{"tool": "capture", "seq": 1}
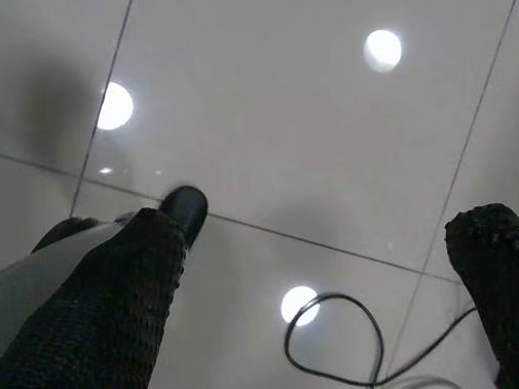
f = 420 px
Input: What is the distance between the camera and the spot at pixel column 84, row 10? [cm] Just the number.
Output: 57.7
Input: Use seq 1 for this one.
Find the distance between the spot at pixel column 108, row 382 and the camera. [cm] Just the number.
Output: 6.3
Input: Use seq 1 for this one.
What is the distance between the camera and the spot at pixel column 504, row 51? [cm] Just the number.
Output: 68.4
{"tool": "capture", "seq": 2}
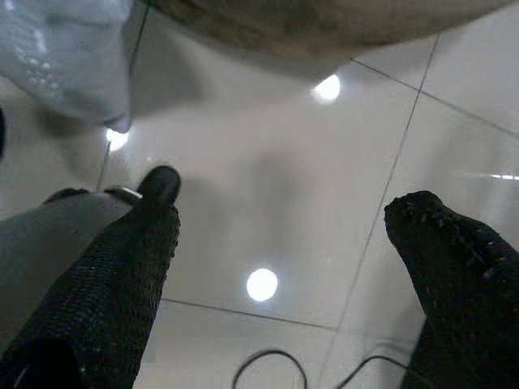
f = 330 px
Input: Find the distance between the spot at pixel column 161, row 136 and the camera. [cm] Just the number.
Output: 62.2
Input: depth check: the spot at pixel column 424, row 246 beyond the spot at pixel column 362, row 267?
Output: No.
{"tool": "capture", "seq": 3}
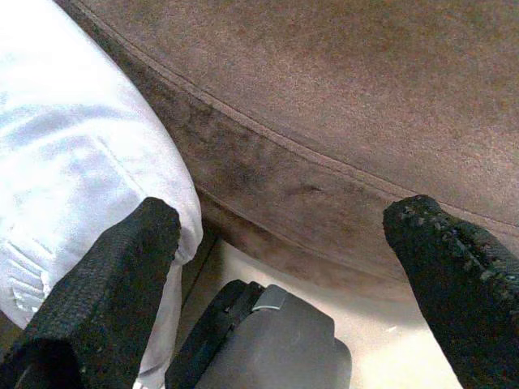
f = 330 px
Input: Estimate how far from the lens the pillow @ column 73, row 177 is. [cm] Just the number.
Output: 14.6
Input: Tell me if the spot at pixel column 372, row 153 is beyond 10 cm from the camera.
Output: Yes.
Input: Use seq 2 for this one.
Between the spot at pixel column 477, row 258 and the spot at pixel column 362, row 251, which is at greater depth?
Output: spot at pixel column 362, row 251
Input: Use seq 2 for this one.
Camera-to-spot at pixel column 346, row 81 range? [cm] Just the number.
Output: 71.4
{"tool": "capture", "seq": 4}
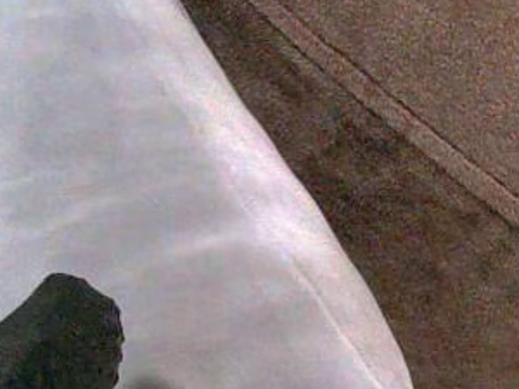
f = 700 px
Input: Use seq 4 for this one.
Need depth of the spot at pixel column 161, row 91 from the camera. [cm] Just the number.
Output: 16.1
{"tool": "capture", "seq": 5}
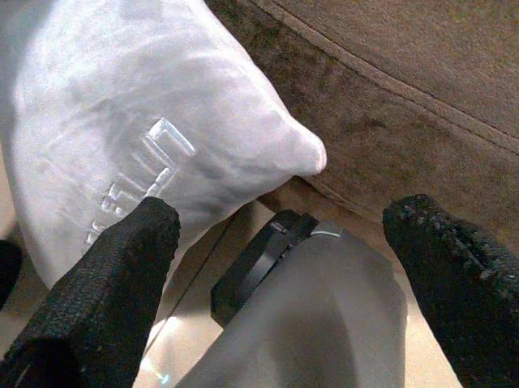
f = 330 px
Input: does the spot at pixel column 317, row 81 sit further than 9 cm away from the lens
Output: Yes.
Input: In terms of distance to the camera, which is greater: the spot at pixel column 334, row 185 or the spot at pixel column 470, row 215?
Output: spot at pixel column 334, row 185
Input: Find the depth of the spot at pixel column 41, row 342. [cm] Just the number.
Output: 5.3
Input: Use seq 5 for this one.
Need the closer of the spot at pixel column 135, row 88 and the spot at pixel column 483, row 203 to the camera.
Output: spot at pixel column 135, row 88
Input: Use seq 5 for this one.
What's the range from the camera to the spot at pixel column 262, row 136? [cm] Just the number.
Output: 16.3
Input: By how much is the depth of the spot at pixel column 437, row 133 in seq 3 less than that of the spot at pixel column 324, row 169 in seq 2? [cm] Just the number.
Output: 52.1
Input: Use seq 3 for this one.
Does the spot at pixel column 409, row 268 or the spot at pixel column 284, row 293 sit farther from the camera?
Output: spot at pixel column 284, row 293
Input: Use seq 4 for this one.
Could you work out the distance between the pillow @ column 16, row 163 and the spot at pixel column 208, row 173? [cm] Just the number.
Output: 4.5
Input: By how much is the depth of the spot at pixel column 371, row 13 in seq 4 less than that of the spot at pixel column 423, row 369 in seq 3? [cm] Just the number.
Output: 31.4
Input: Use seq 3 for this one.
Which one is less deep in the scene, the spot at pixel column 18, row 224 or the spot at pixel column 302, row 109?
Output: spot at pixel column 18, row 224
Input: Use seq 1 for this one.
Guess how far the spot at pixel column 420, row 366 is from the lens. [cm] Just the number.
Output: 70.2
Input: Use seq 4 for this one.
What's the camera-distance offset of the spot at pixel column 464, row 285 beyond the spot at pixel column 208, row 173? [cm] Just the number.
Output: 6.8
